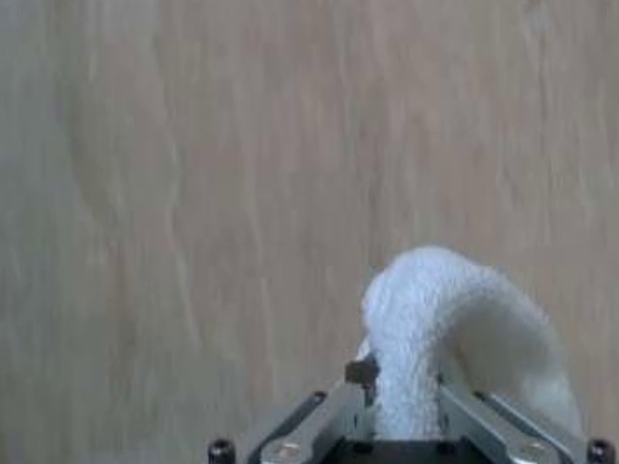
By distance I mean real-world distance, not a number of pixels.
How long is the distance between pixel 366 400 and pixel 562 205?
18.4cm

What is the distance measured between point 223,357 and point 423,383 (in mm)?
182

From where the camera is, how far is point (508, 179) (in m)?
0.300

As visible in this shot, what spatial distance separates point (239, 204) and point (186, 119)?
46 mm

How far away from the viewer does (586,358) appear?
0.300m

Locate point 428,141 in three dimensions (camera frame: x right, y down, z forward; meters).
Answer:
(0.066, -0.038, 0.305)

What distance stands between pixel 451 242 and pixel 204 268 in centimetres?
13.8

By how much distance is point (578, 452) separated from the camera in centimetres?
12.9

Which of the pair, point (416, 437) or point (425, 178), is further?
point (425, 178)

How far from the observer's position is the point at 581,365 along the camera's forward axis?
0.986 feet

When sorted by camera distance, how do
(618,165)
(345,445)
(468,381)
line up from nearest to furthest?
1. (345,445)
2. (468,381)
3. (618,165)

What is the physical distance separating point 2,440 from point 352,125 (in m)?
0.243

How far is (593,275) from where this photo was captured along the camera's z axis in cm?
29.7

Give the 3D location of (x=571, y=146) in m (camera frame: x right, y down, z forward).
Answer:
(0.143, -0.035, 0.295)

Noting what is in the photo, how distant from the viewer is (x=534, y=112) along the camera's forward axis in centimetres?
29.6

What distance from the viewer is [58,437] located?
345mm

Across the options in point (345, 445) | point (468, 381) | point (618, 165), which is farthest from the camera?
point (618, 165)

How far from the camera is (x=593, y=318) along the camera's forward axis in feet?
0.978

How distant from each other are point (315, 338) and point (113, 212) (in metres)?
0.126

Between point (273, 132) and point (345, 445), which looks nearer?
point (345, 445)

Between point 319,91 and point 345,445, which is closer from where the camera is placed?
point 345,445

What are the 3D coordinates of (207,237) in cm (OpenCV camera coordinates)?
(-5.5, 0.1, 32.5)

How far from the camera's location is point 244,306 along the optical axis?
1.066 ft
